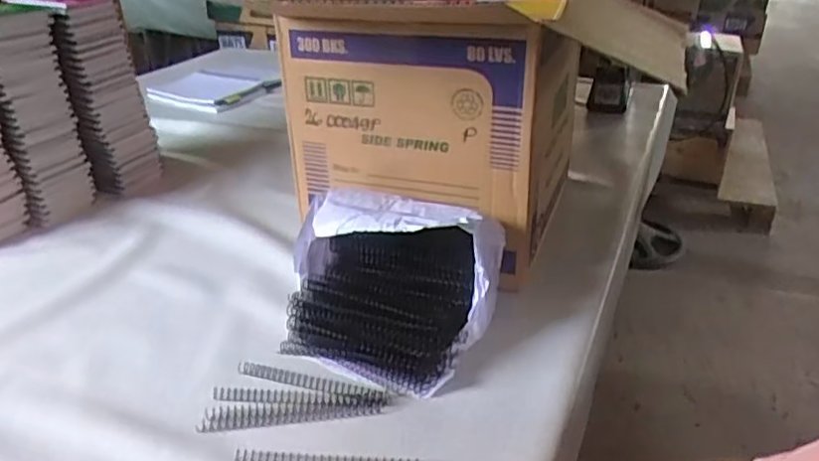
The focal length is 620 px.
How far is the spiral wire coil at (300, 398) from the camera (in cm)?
56.3
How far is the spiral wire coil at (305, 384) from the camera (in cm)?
57.6
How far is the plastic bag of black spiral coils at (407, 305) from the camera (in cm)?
61.7
